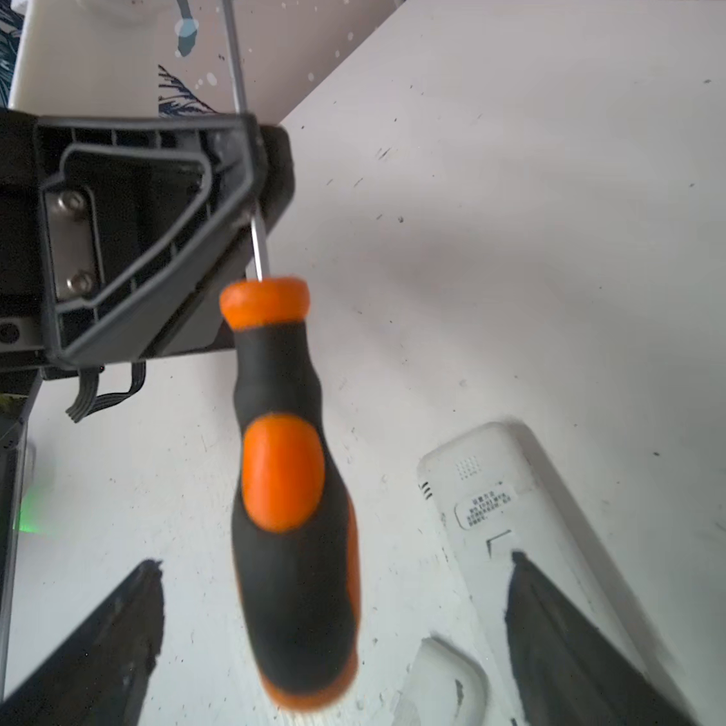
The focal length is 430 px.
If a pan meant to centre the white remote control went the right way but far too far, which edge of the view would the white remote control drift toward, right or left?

left

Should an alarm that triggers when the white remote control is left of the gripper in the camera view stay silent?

yes

